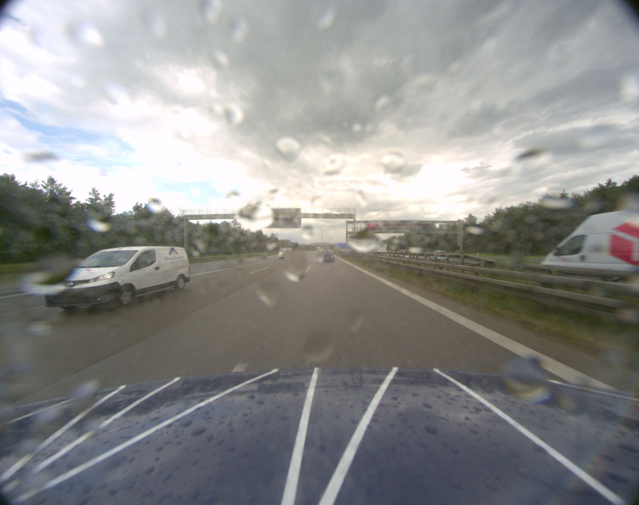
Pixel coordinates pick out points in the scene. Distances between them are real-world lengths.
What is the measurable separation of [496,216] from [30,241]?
9509 cm

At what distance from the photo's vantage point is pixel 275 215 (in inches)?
1580

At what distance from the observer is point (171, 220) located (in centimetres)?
4561

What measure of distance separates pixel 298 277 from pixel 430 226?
50048 mm

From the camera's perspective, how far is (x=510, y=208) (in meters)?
61.3

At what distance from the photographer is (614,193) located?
3854cm

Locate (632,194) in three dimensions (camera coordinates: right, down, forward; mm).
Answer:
(46126, -8501, 34704)

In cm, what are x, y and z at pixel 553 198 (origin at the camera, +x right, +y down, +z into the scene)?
(4957, -1146, 4977)

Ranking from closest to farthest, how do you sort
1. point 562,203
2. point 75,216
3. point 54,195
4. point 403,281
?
1. point 403,281
2. point 75,216
3. point 54,195
4. point 562,203

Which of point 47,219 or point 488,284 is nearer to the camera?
point 488,284

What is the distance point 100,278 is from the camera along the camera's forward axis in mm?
6403

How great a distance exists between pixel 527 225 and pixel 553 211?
5.88 m

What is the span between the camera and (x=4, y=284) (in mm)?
14271

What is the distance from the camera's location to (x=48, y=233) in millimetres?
25057

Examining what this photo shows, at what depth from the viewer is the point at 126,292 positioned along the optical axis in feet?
22.2

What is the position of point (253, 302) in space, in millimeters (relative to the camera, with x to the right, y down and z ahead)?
(-2134, 1619, 7528)

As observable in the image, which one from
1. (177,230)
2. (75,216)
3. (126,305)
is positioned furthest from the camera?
(177,230)

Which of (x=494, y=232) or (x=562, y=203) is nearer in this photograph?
(x=562, y=203)

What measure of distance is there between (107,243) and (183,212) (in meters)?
12.9

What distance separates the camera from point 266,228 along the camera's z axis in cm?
4132

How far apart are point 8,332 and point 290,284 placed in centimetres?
800

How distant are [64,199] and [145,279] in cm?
3723

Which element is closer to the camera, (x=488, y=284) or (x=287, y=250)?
(x=488, y=284)
